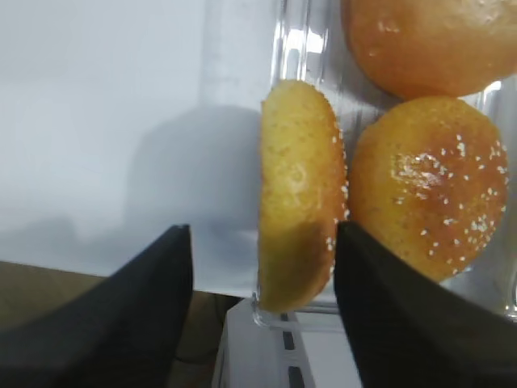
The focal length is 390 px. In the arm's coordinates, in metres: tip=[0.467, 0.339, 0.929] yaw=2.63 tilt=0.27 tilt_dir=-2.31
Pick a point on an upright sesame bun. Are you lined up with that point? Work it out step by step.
Upright sesame bun: pixel (300, 195)
Spot straight below the gripper: (261, 259)
Error right in the image ≈ 0.013 m
Error up in the image ≈ 0.021 m
Image right, in the arm's axes = (cos(yaw), sin(yaw)) = (cos(2.63), sin(2.63)) = (-0.872, 0.490)
Image up, in the arm's axes = (-sin(yaw), cos(yaw)) = (-0.490, -0.872)
Move = error right × image right + error up × image up = 0.013 × (-0.872, 0.490) + 0.021 × (-0.490, -0.872) = (-0.022, -0.012) m
Target = tip + move = (0.467, 0.339) + (-0.022, -0.012) = (0.445, 0.327) m
Length of the move = √((-0.022)² + (-0.012)²) = 0.025 m
Lined up (within 0.02 m)? 0.025 ≥ 0.02, so no
